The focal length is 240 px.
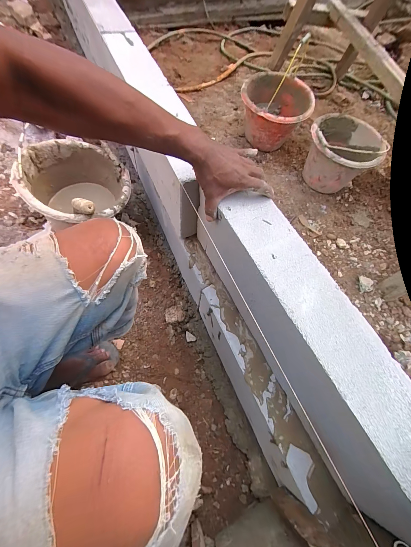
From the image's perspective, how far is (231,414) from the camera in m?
0.626

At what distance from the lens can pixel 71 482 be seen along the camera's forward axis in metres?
0.175

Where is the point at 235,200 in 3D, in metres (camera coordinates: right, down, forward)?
(0.055, -0.134, 0.434)

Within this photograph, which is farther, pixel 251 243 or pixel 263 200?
pixel 263 200

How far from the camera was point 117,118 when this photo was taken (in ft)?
0.924

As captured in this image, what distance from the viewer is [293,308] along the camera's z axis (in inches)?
13.69

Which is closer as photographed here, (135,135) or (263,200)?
(135,135)

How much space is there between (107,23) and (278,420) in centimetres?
119.9

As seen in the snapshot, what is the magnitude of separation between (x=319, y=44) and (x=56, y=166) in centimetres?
238.1

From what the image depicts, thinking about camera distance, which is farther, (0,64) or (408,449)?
(408,449)

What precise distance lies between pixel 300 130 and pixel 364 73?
1.065 metres

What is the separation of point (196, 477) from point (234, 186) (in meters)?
0.388

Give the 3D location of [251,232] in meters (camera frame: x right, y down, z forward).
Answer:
(0.079, -0.070, 0.403)

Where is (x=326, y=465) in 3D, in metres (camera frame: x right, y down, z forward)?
(0.219, 0.349, 0.429)

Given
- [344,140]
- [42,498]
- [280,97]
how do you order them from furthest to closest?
[280,97]
[344,140]
[42,498]

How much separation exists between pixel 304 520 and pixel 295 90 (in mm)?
1398

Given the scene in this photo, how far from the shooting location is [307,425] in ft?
1.485

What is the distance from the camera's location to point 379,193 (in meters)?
1.114

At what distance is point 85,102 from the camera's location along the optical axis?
0.834 ft

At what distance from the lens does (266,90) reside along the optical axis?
1.050m

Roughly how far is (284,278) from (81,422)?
309mm

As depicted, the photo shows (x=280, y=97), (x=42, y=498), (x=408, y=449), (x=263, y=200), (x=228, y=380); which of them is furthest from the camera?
(x=280, y=97)

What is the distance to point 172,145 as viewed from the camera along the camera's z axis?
33.8 cm
